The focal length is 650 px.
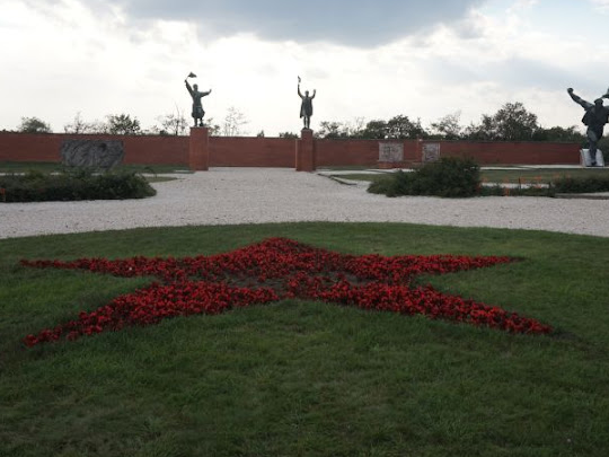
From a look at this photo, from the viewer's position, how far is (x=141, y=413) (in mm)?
3385

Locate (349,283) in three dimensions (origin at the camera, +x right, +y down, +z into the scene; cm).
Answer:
(41, 51, 602)

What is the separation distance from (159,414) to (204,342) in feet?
3.54

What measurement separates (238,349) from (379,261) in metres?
3.08

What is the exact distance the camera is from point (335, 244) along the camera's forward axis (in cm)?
865

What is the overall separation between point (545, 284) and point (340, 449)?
3814 millimetres

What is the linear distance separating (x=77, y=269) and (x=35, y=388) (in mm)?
3432

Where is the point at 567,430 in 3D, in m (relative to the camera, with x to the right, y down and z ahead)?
(1.28, 0.98, 3.20)

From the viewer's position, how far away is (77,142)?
71.2ft

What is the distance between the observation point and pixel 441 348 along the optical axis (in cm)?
435

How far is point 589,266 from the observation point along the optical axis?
6.91 meters

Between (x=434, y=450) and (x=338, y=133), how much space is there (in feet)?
190

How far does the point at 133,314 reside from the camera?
4.93 meters

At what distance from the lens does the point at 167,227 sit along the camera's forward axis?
34.2ft

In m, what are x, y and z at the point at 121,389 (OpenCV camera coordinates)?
(-1.03, 0.91, 3.68)

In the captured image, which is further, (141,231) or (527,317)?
(141,231)

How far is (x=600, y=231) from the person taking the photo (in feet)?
33.1

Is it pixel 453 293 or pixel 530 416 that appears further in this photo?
pixel 453 293

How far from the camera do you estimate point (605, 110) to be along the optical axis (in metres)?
33.6

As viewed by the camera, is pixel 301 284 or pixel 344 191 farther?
pixel 344 191

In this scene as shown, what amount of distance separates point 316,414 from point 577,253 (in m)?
5.42

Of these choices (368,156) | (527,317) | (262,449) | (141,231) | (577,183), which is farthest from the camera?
(368,156)

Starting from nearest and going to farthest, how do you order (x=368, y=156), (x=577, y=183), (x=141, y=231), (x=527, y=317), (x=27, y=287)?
(x=527, y=317) < (x=27, y=287) < (x=141, y=231) < (x=577, y=183) < (x=368, y=156)
